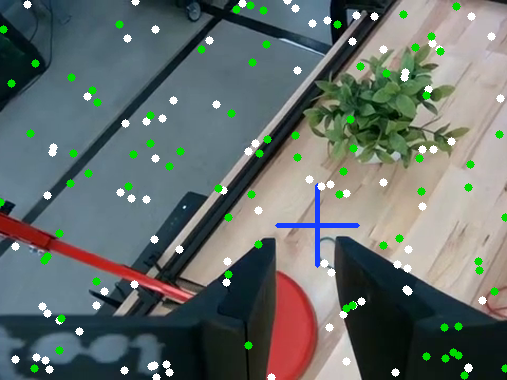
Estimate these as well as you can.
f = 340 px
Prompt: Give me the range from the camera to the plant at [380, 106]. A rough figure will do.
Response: about 38 centimetres

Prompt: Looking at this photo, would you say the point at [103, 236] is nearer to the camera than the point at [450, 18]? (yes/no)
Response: no

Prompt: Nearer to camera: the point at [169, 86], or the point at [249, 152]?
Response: the point at [249, 152]

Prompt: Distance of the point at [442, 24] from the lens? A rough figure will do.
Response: about 56 centimetres

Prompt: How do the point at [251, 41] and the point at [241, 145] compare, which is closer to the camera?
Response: the point at [241, 145]

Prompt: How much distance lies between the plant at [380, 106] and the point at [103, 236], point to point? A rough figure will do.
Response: about 156 centimetres

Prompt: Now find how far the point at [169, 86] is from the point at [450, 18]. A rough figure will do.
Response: about 166 centimetres

